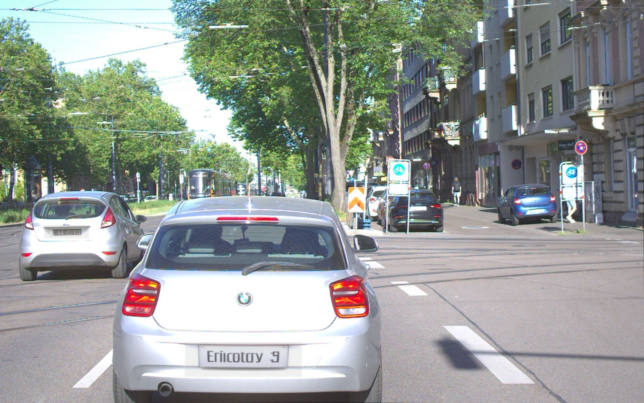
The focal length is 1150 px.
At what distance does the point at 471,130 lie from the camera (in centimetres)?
7680

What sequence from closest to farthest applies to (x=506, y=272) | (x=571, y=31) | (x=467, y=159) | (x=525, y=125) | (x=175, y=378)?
(x=175, y=378) < (x=506, y=272) < (x=571, y=31) < (x=525, y=125) < (x=467, y=159)

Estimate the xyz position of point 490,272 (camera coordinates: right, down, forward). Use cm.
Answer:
(282, 123, 1895)

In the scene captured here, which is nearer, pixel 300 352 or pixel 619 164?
pixel 300 352

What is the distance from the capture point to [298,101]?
74331 mm

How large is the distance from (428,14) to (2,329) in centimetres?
3596

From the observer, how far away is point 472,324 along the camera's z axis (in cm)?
1227

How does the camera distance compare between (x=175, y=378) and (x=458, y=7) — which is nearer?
(x=175, y=378)

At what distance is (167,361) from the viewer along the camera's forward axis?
6.56m

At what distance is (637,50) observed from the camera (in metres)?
38.5

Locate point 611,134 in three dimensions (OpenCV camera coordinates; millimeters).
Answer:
(10571, -2276, 41620)

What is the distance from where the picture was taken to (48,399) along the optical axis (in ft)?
26.9

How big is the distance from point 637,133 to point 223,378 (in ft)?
112

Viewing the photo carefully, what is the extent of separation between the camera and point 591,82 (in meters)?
44.5

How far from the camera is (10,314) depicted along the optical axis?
45.1ft

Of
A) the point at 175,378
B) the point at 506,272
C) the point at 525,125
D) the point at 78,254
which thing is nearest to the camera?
the point at 175,378

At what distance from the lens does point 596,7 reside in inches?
1712

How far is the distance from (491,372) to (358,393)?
2.81m

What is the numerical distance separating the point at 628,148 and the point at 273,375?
3476 cm

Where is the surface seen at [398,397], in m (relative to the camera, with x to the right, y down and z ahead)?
(0.53, 1.33, 7.74)

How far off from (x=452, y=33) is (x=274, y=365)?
42568 millimetres

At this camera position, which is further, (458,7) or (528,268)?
(458,7)

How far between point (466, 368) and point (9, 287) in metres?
9.79
